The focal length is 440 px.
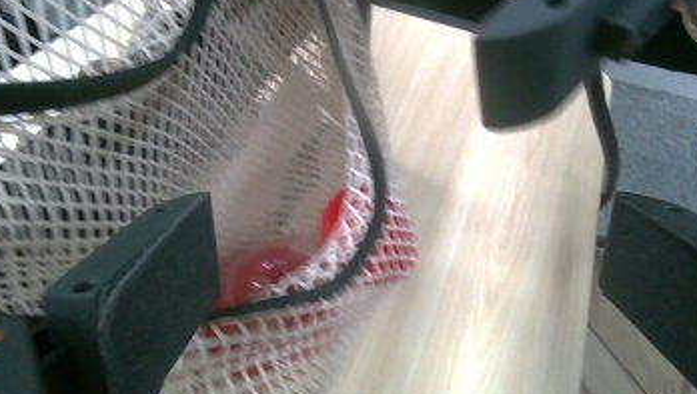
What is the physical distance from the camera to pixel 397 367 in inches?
11.84

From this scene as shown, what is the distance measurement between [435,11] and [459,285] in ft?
4.008

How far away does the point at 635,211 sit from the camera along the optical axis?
79 millimetres

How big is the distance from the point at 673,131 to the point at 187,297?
1.660m

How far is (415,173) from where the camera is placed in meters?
0.396

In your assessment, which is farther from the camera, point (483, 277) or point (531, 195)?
point (531, 195)

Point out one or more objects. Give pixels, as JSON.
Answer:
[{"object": "black cord", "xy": [371, 143]}, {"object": "white mesh bag", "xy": [141, 131]}]

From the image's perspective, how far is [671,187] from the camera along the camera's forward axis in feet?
3.955

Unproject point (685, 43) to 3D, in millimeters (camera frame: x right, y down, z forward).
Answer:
(936, -428, 1147)

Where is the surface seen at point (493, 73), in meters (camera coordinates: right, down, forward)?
(0.022, -0.019, 0.065)

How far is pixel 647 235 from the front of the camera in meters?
0.077

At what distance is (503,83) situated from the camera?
0.066 m

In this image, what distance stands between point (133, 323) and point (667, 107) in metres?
1.749

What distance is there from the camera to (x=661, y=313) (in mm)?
76

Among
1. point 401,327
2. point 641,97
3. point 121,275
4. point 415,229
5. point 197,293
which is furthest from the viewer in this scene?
point 641,97

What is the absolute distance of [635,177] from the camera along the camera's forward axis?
1220 mm

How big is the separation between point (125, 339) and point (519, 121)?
68 millimetres

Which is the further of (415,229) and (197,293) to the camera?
(415,229)
